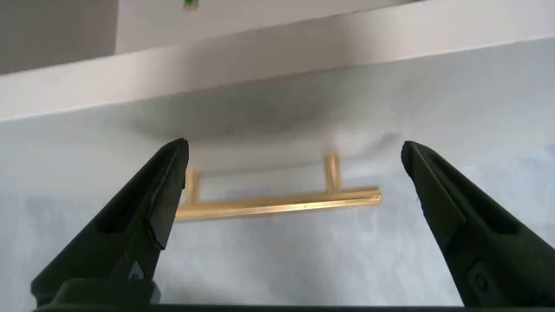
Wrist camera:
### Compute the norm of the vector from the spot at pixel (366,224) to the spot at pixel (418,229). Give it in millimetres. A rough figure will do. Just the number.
44

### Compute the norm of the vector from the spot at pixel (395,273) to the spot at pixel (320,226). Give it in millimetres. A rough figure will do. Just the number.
75

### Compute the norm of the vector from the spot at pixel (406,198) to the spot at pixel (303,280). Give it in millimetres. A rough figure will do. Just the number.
116

